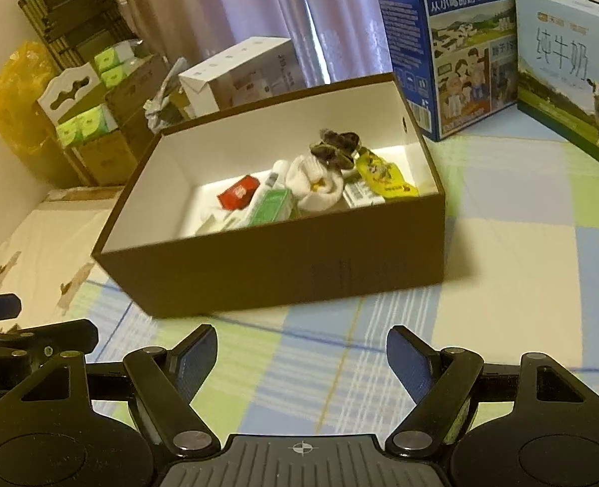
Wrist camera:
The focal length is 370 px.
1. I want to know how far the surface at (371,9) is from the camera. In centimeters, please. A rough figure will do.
120 centimeters
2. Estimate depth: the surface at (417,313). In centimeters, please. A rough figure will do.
34 centimeters
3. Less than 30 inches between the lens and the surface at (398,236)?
yes
